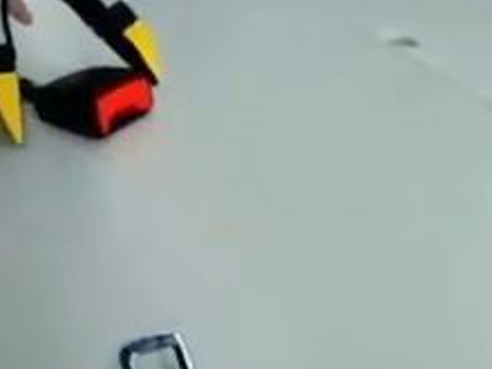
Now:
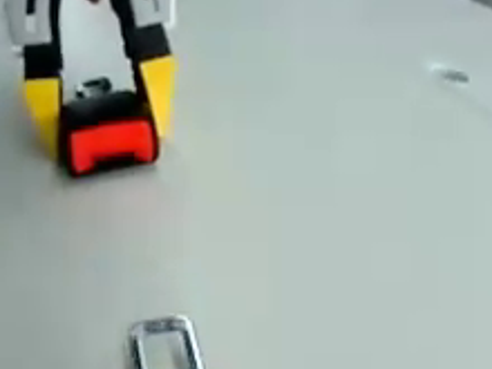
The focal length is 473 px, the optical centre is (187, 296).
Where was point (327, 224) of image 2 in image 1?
[271, 169]
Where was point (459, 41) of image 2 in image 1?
[417, 11]
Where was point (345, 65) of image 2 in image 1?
[299, 38]
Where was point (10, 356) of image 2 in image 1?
out of view
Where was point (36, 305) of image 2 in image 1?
[19, 248]
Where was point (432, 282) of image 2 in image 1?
[366, 211]
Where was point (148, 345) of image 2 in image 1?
moved
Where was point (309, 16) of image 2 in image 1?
out of view
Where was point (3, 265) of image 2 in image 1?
out of view
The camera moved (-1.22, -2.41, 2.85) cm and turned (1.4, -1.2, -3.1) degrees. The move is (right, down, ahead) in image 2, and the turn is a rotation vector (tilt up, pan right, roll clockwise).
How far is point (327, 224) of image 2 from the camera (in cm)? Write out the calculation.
Same point in image 1: (271, 169)
Lens distortion: too large to triangulate
Estimated depth ≈ 20.6 cm
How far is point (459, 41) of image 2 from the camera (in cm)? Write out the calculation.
Same point in image 1: (417, 11)
Lens distortion: too large to triangulate
Estimated depth ≈ 46.9 cm
